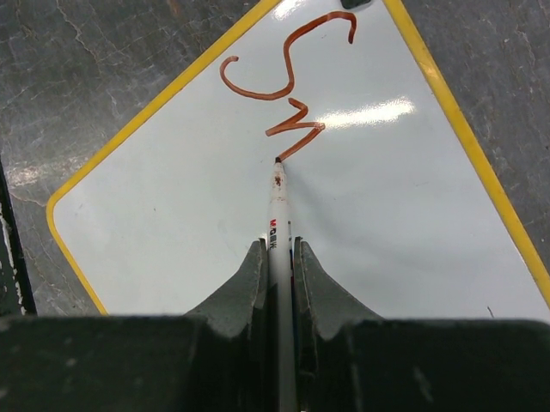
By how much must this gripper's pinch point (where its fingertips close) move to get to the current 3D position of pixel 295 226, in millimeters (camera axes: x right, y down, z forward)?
(7, -7, 48)

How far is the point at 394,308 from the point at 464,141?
0.290 feet

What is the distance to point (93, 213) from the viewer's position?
0.259 m

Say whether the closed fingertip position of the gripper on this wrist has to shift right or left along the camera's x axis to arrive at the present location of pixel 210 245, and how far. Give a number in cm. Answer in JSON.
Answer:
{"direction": "left", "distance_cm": 4.2}

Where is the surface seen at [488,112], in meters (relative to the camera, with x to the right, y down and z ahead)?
(0.222, -0.097, 0.376)

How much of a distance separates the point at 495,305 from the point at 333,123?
111 millimetres

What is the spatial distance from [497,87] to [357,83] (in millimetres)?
302

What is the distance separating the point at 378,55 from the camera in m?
0.155

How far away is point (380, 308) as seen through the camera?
18.9 centimetres

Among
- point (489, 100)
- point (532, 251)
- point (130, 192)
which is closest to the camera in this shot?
point (532, 251)

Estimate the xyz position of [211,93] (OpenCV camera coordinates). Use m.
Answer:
(-0.032, -0.058, 0.194)

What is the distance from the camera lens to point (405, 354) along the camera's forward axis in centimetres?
3.2

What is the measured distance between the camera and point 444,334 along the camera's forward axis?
0.033 m

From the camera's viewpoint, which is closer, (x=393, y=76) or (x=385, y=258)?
(x=393, y=76)

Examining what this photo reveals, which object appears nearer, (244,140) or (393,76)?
(393,76)

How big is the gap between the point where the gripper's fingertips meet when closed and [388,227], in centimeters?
5.7

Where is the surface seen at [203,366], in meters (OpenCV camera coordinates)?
(-0.006, 0.014, 0.033)

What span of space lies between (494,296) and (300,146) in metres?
0.113

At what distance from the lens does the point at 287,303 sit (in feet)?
0.316

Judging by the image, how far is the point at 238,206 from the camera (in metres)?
0.208

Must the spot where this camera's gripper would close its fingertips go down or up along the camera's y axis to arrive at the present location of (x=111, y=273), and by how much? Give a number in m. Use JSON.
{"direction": "down", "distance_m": 0.031}

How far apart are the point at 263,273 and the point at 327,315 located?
0.103 feet

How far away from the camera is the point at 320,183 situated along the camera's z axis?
0.603 feet

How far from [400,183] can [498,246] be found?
0.049m

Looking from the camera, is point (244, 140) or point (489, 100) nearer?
point (244, 140)

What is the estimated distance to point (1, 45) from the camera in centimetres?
31.3

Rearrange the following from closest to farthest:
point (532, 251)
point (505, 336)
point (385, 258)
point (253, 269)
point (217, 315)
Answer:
point (505, 336)
point (217, 315)
point (253, 269)
point (532, 251)
point (385, 258)
